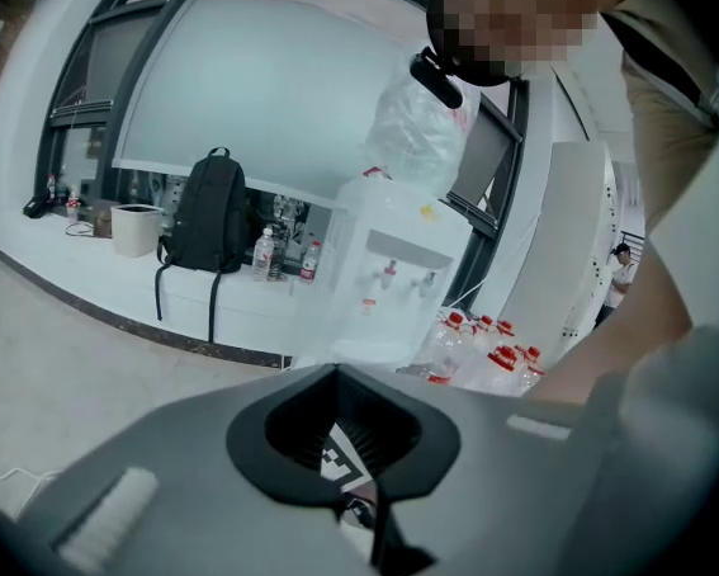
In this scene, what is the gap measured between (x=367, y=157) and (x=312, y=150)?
599mm

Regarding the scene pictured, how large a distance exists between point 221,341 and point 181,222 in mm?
527

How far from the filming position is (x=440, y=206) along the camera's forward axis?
1.245 feet

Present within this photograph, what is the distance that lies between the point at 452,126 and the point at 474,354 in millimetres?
929

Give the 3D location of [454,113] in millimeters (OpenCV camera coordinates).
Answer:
(233, -397, 321)

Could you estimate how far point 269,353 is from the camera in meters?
0.794

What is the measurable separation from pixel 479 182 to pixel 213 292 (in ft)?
5.845

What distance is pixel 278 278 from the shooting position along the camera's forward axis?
835 millimetres

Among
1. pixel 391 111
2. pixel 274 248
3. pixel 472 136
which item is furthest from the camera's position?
pixel 472 136

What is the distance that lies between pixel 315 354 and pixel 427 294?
0.330 metres

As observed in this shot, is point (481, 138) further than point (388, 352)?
Yes

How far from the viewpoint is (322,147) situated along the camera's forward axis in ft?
2.656

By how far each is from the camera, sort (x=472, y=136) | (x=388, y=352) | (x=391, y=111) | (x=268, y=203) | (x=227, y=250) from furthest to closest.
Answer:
(x=472, y=136) → (x=268, y=203) → (x=227, y=250) → (x=388, y=352) → (x=391, y=111)

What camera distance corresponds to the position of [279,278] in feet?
2.764

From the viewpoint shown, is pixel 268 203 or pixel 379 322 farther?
pixel 268 203

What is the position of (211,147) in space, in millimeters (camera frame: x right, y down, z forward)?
(-715, -678, 627)

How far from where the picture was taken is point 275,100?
2.060ft

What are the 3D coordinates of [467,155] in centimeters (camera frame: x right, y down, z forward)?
(77.0, -89.8, 106.8)

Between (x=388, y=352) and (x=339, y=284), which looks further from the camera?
(x=388, y=352)

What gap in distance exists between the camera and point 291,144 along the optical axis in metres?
0.755

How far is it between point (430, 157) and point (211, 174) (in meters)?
0.788

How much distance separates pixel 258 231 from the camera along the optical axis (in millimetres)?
934

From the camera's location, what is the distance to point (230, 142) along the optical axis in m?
0.651
